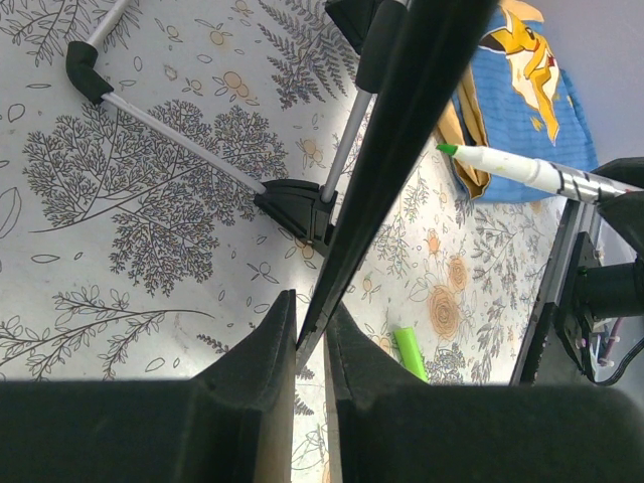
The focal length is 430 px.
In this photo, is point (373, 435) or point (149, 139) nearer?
point (373, 435)

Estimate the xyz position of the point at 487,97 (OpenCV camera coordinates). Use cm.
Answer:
(16.0, -14.0, 41.9)

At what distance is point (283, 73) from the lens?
0.876 feet

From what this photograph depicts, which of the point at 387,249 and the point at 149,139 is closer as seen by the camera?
the point at 149,139

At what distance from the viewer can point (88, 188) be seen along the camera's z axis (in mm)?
175

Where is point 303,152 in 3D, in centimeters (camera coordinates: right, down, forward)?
(-1.1, -5.4, 26.5)

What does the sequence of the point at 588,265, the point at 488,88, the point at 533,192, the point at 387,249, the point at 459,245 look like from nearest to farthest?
the point at 387,249
the point at 459,245
the point at 488,88
the point at 533,192
the point at 588,265

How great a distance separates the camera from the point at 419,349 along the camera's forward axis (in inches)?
11.87

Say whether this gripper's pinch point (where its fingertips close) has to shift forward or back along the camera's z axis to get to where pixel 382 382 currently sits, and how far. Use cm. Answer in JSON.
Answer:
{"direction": "back", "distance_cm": 7.4}

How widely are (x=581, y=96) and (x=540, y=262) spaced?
376mm

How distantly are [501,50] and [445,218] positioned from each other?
23.7 cm

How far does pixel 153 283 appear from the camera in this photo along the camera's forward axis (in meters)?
0.185

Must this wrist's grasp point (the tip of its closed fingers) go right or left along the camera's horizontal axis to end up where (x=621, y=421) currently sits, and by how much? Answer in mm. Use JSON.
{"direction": "right", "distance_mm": 26}

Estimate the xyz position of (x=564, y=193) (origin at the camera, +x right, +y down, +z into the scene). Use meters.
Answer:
(0.086, -0.017, 0.154)

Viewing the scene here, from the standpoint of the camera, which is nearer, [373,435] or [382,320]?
[373,435]

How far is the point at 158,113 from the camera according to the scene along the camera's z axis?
0.670ft

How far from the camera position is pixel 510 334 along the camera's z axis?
40.1 centimetres

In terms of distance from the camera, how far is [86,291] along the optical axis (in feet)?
0.546

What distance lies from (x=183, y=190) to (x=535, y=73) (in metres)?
0.557

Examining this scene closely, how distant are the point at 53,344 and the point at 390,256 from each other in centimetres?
20.8

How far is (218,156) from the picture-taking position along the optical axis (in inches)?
8.74

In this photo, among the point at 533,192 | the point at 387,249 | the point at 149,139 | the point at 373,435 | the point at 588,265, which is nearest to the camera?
the point at 373,435

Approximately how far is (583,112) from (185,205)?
73.2cm

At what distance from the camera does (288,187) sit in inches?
9.57

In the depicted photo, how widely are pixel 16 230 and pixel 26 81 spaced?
61mm

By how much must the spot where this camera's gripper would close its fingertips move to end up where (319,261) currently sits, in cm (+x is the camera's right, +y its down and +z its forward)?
(0.2, -0.9, 10.4)

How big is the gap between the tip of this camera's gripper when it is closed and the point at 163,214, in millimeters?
88
